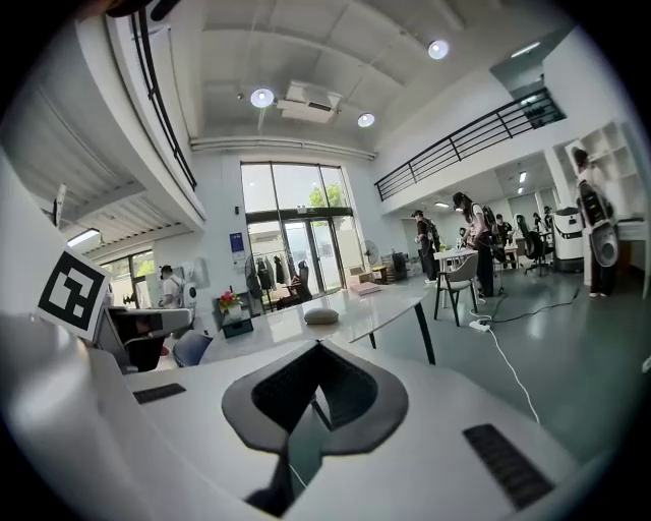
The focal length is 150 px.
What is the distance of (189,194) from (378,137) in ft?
20.593

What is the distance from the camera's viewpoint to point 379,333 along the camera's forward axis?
180.8 centimetres

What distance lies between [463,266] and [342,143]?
5606mm

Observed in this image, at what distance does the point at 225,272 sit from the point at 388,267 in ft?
14.607

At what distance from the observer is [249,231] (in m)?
3.701

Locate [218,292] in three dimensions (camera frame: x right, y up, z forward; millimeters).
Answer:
(-2297, -601, 3012)

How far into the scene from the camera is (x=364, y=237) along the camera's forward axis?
4.855 metres

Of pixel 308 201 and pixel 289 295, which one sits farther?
pixel 308 201

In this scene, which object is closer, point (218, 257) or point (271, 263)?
point (218, 257)

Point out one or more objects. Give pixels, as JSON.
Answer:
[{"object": "glasses case", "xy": [320, 316]}]

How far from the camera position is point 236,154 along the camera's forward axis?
343.3cm

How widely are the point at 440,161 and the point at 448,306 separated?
161.65 inches

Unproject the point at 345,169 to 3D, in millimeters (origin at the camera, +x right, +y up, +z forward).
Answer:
(827, 3416, 4932)

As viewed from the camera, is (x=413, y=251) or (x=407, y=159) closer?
(x=407, y=159)

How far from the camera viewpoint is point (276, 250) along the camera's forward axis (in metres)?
3.937

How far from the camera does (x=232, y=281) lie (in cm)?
318.0

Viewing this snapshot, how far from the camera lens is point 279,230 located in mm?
4045

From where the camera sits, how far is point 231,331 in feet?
2.146
